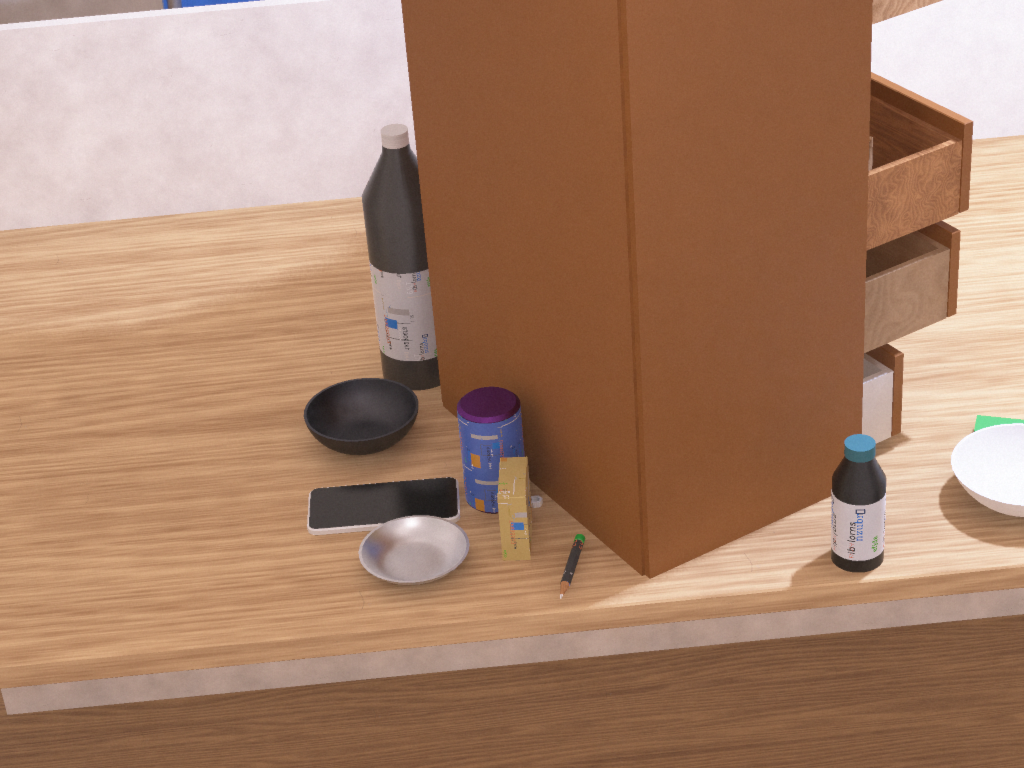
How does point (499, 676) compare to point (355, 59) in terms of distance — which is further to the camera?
point (499, 676)

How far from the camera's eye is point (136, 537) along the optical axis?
223.6 cm

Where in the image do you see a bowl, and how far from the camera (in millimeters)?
(414,549), 2178 millimeters

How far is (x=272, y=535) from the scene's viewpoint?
222.2cm

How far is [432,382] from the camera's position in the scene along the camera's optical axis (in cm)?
243.9

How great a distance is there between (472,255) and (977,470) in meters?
0.57

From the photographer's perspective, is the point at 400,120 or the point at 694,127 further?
the point at 400,120

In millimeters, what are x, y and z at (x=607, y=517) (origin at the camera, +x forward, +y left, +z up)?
(2144, -97, -135)

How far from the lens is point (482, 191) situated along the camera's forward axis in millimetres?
2135

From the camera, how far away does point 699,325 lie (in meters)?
2.00

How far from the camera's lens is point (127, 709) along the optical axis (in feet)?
10.79

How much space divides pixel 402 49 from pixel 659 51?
0.97 metres

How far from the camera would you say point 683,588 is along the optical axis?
2100 mm

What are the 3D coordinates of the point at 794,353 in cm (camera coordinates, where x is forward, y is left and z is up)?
(208.8, -27.9, 3.0)

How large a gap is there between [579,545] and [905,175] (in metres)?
0.49

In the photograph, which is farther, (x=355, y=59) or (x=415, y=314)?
(x=355, y=59)

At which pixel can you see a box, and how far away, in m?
[515, 508], 2.121 m

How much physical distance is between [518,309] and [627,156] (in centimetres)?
32.6

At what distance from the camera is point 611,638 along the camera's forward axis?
10.834 ft
